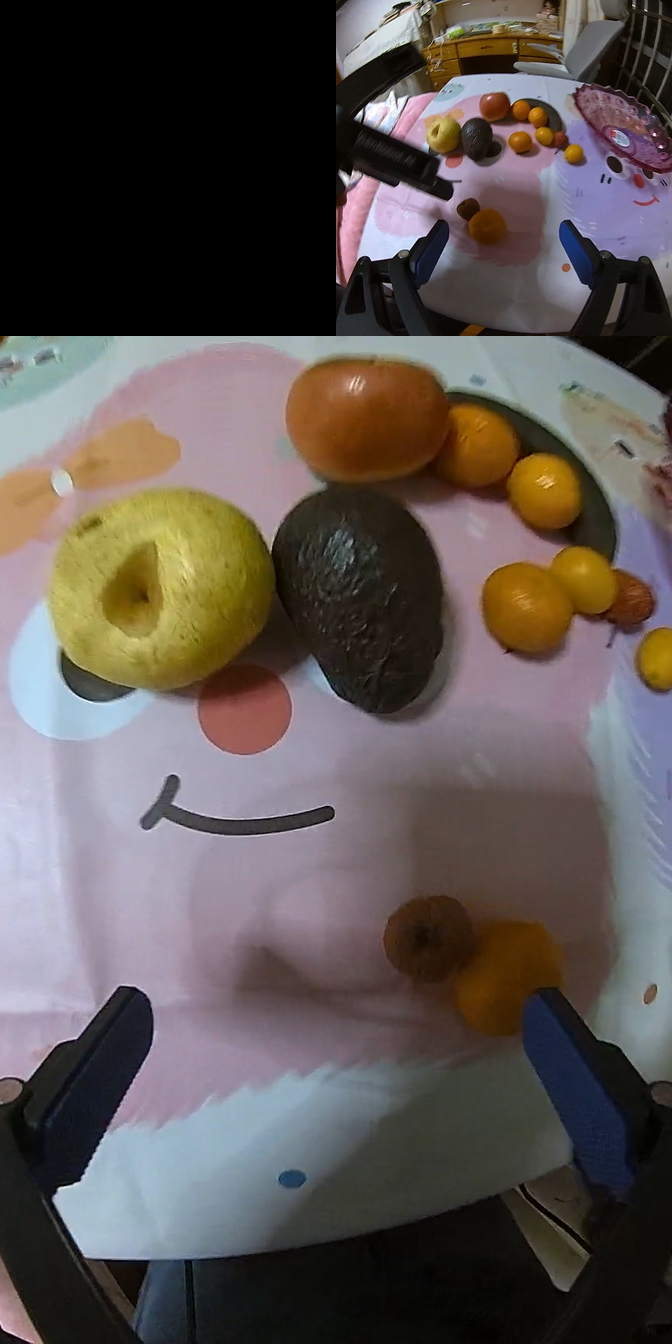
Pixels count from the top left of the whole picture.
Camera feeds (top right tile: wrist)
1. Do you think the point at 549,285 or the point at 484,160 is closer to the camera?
The point at 549,285.
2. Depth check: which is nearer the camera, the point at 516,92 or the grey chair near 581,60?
The point at 516,92.
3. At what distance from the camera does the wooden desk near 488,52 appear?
0.990 metres.
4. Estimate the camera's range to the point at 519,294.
0.154 metres.
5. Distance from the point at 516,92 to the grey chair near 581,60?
0.479 metres.
